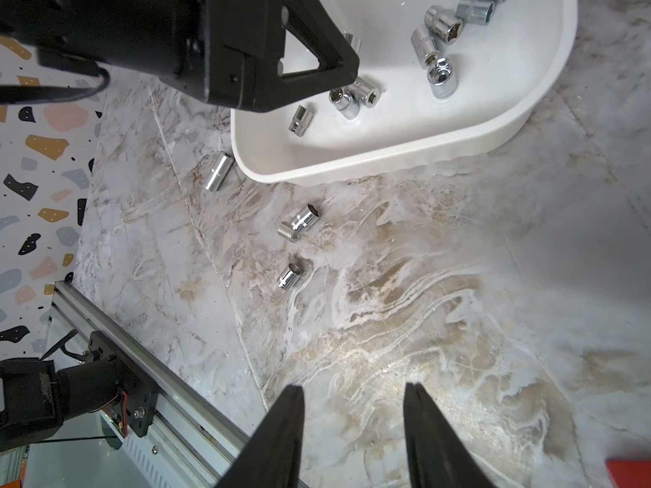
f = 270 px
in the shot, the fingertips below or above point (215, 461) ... above
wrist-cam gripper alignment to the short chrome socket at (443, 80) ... 0.065 m right / 0.098 m up
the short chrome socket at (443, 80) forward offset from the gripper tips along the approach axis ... 0.175 m
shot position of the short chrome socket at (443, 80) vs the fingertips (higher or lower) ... higher
